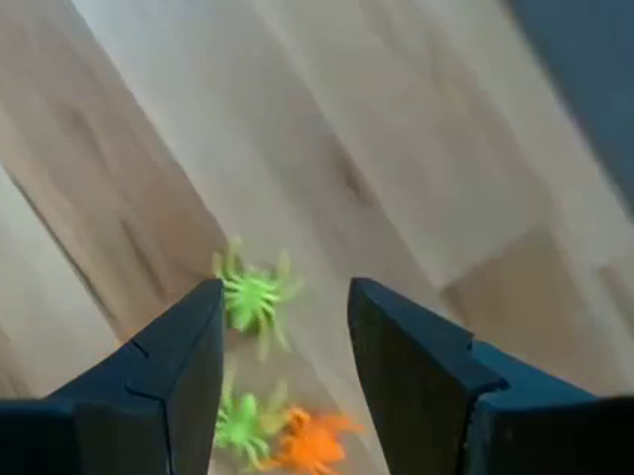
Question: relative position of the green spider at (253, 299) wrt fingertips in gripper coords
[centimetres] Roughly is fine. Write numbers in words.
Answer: left one centimetre, then down two centimetres, then forward three centimetres

